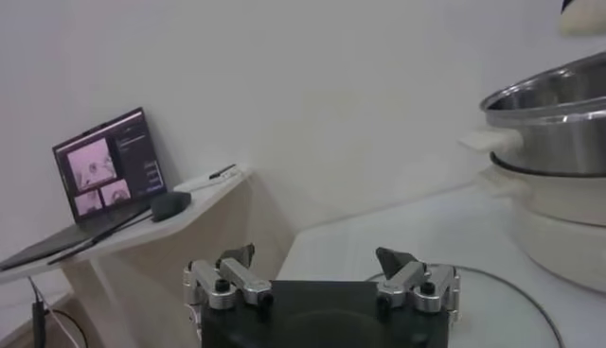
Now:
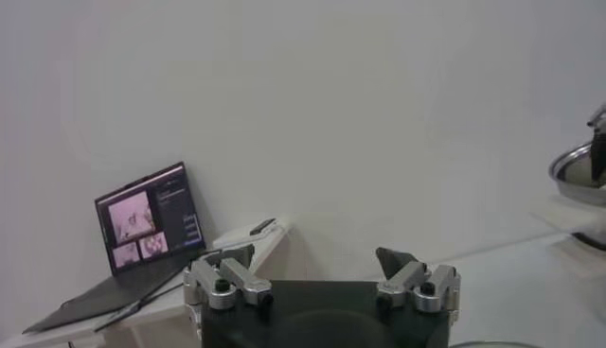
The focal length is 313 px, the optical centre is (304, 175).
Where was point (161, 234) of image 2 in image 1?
[122, 181]
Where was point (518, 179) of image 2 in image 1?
[466, 123]
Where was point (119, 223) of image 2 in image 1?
[79, 171]
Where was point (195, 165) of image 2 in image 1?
[155, 110]
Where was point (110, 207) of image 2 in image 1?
[69, 155]
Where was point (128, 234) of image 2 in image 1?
[89, 182]
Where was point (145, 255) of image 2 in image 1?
[107, 203]
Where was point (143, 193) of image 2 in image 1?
[102, 140]
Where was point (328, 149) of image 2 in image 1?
[286, 94]
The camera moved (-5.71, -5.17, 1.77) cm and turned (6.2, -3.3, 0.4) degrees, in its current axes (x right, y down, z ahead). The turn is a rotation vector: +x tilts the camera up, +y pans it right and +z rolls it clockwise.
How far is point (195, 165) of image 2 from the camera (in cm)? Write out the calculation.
Match in image 1: (155, 110)
Lens distortion: small
With the camera's turn undone = (155, 110) rotated by (-6.2, 3.3, -0.4) degrees = (178, 147)
Shift in y = 147 - 165 = -18 px
Pixels from centre = 147 - 175 = -28 px
Depth = (focal length × move down - pixels from centre × move ahead) / shift = (313 × (-5.17) - (-28) × 1.77) / (-18) = (-1618.21 - (-49.56)) / (-18) = -1568.65 / (-18) = 87.1 cm
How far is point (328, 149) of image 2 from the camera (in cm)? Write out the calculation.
Match in image 1: (286, 94)
Lens distortion: small
With the camera's turn undone = (286, 94) rotated by (-6.2, 3.3, -0.4) degrees = (304, 129)
Shift in x = 304 - 328 = -24 px
Pixels from centre = 304 - 304 = 0 px
Depth = (focal length × move right - pixels from centre × move ahead) / shift = (313 × (-5.71) - 0 × 1.77) / (-24) = (-1787.23 - 0) / (-24) = -1787.23 / (-24) = 74.5 cm
